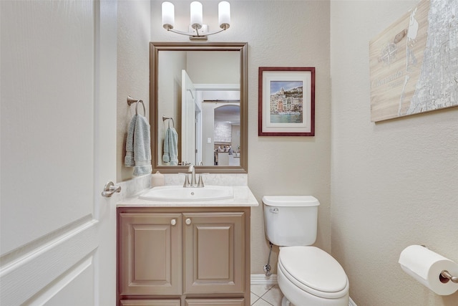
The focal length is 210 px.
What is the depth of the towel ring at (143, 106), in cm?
147.3
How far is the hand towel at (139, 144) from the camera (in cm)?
136.2
